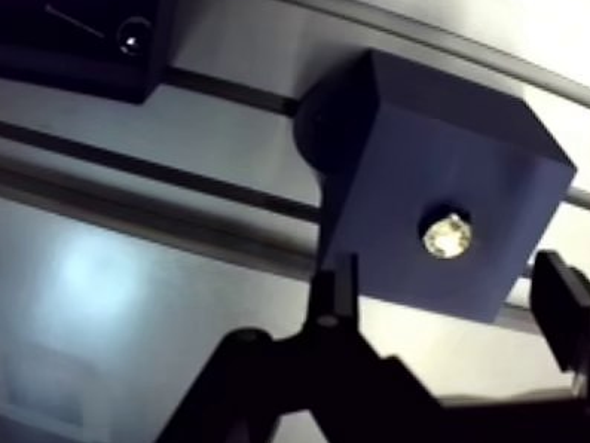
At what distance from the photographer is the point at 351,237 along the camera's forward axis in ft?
0.66

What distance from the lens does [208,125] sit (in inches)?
10.14

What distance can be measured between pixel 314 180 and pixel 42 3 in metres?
0.15

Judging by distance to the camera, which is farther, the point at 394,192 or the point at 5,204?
the point at 5,204

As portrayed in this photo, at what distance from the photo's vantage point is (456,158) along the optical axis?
0.18 m

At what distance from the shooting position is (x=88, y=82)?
216mm

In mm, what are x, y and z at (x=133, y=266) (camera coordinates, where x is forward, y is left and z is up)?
(287, 84, -23)

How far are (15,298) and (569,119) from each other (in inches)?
12.42

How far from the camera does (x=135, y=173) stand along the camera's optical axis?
0.28 metres

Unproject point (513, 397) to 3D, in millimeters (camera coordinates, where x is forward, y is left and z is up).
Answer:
(327, -135, -112)

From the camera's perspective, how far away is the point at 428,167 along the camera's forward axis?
0.604 ft

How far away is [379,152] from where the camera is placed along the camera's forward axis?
0.18 metres

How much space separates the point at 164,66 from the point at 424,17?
115 mm

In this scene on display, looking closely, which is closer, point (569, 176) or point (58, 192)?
point (569, 176)

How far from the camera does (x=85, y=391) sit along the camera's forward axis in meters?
0.35

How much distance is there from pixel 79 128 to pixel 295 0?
12.0cm

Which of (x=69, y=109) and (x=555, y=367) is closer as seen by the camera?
(x=69, y=109)
